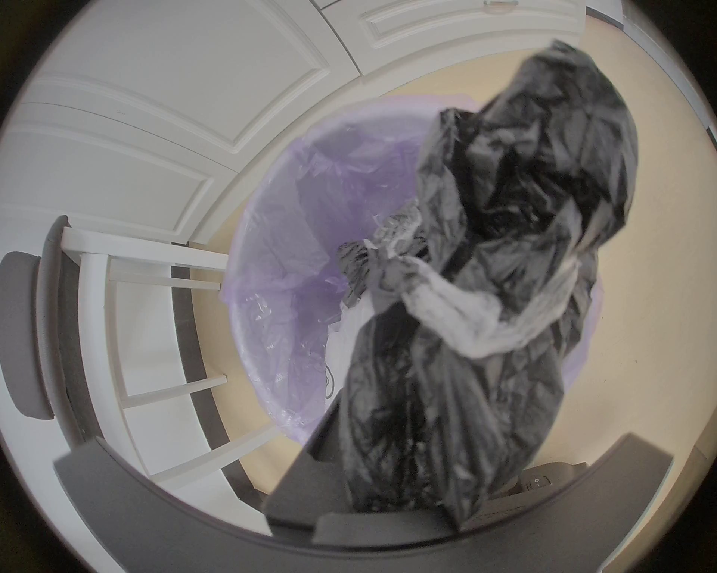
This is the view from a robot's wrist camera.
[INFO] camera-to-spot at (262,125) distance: 13.5 inches.
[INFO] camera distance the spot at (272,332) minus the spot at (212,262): -4.0 inches.
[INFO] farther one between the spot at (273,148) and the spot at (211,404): The spot at (211,404).
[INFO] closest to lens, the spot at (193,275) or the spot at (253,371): The spot at (253,371).
